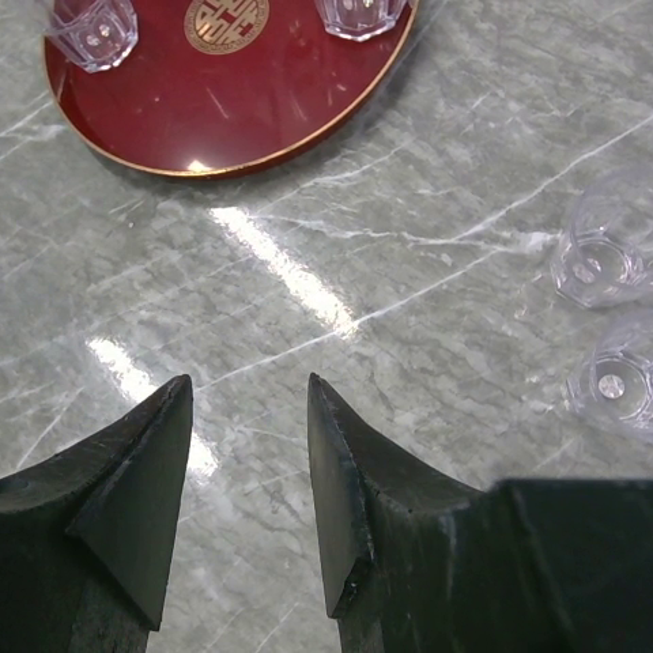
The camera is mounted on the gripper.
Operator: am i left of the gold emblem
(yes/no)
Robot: No
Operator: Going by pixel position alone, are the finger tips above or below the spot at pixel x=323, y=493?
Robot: Above
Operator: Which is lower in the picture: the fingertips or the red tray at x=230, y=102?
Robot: The fingertips
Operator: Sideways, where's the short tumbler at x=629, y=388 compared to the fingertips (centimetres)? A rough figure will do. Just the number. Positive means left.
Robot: -21
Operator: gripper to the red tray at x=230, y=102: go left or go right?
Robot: left
